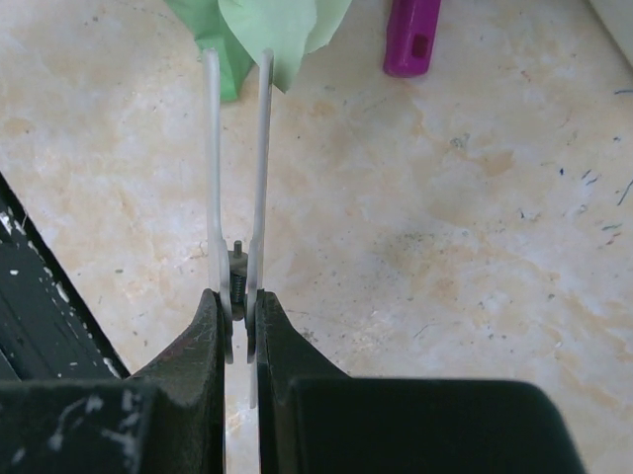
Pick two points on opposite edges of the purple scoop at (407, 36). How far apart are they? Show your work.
Real size ≈ 2.7 cm
Edge pixels: (387, 33), (434, 41)
Size in pixels = √((434 − 387)² + (41 − 33)²) = 48 px
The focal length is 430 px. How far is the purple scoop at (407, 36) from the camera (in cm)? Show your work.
Depth = focal length × real size / size in pixels = 430 × 2.7 / 48 = 24.2 cm
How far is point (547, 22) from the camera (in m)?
0.26
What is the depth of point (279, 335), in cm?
10.1
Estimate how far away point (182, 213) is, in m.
0.29
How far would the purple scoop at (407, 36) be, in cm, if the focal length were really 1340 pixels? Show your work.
Depth = focal length × real size / size in pixels = 1340 × 2.7 / 48 = 75.4 cm
